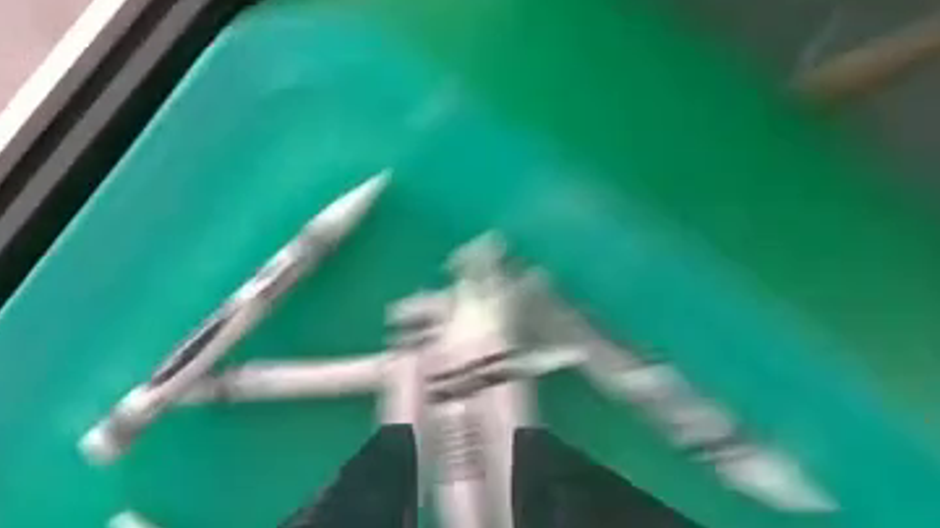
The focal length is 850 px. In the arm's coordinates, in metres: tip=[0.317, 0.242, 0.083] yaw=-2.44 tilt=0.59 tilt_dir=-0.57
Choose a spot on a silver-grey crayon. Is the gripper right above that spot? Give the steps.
Silver-grey crayon: pixel (460, 492)
Going straight down, the gripper lands at: (508, 479)
Gap right in the image ≈ -0.009 m
Gap up in the image ≈ -0.003 m
Image right, in the arm's axes = (cos(yaw), sin(yaw)) = (cos(-2.44), sin(-2.44)) = (-0.764, -0.645)
Image up, in the arm's axes = (-sin(yaw), cos(yaw)) = (0.645, -0.764)
Move = gap right * image right + gap up * image up = -0.009 * (-0.764, -0.645) + (-0.003) * (0.645, -0.764) = (0.005, 0.008) m
Target = tip + move = (0.317, 0.242) + (0.005, 0.008) = (0.322, 0.250) m
Distance to move = sqrt(0.005^2 + 0.008^2) = 0.009 m
Lined up (within 0.02 m)? 0.009 < 0.02, so yes
